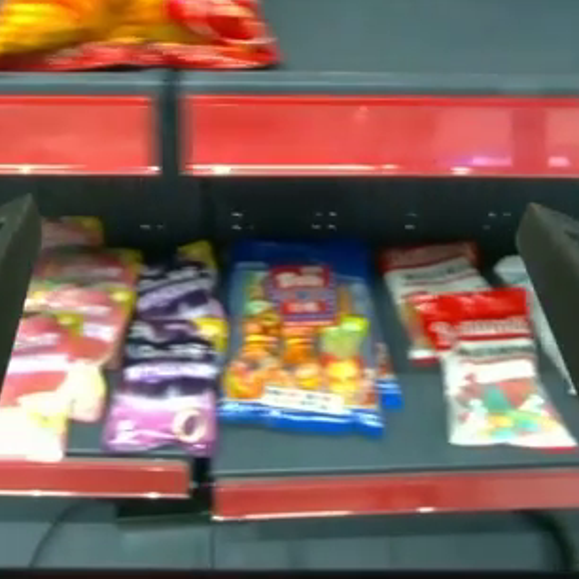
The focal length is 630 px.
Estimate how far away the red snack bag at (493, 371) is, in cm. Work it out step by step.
True size ~ 14.3 cm
Endpoints: (474, 291), (512, 444)
Size in pixels = sqrt((512 - 474)**2 + (444 - 291)**2) = 158 px
Depth = focal length * true size / size in pixels = 630 * 14.3 / 158 = 57.0 cm
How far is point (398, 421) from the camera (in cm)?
54.7
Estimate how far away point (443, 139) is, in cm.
28.0
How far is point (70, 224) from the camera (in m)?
0.66
